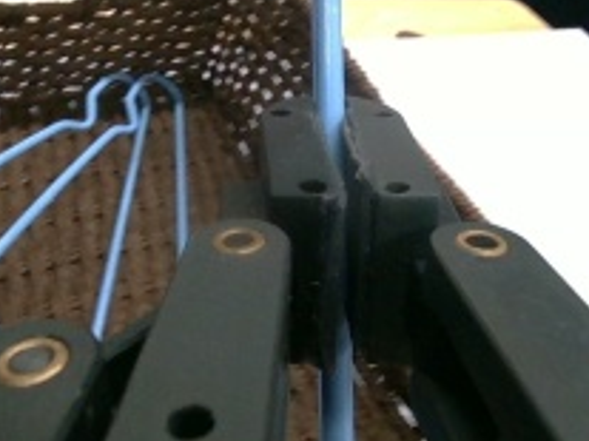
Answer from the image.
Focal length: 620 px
How far into the scene is the spot at [419, 180], counting from the camera? -> Approximately 91 mm.
Which sits further from the lens, the spot at [248, 115] or the spot at [422, 243]? -> My answer is the spot at [248, 115].
Any idea how far the spot at [248, 115] is from the spot at [342, 354]? -> The distance is about 279 mm.
Depth estimate for the spot at [155, 95], please. -> I'd say 391 mm.
Out of the spot at [570, 223] and the spot at [229, 95], which one is the farther away? -> Looks like the spot at [570, 223].
